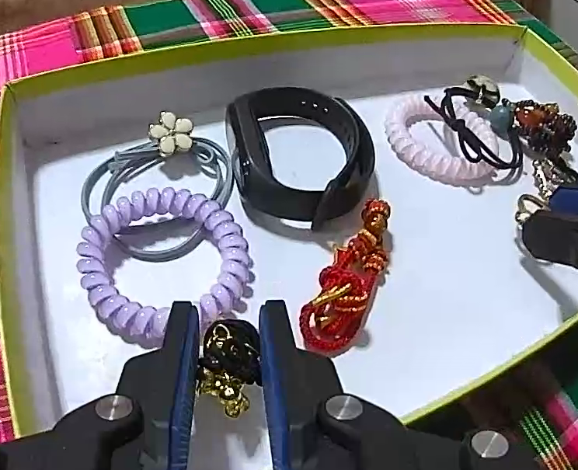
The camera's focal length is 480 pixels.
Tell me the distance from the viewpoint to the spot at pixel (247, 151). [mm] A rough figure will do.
164
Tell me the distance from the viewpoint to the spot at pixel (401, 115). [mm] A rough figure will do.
206
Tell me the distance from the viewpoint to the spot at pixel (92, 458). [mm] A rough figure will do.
65
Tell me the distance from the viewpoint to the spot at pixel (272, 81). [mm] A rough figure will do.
200
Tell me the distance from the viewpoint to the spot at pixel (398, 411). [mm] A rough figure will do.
136
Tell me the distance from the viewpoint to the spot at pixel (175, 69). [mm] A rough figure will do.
179
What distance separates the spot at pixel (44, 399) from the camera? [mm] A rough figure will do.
111
